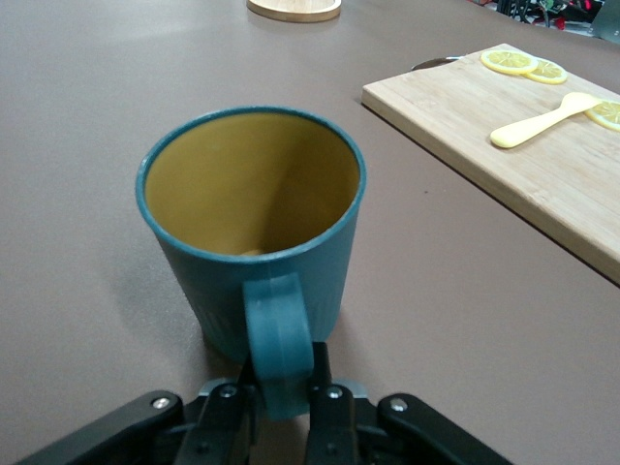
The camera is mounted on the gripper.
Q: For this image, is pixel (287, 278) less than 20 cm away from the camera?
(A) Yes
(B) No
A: A
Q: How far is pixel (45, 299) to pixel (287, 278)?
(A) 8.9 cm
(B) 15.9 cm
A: B
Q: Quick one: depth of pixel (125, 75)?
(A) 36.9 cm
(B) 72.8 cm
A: A
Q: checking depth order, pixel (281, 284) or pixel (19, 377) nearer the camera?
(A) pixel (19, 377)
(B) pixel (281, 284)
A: B
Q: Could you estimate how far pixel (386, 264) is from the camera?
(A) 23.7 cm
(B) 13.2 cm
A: A
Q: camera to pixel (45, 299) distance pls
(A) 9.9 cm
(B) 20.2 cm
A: B
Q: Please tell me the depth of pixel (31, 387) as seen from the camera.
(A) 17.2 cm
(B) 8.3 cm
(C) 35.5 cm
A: A
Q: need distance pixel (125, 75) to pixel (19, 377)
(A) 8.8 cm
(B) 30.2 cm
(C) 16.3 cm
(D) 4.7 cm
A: B
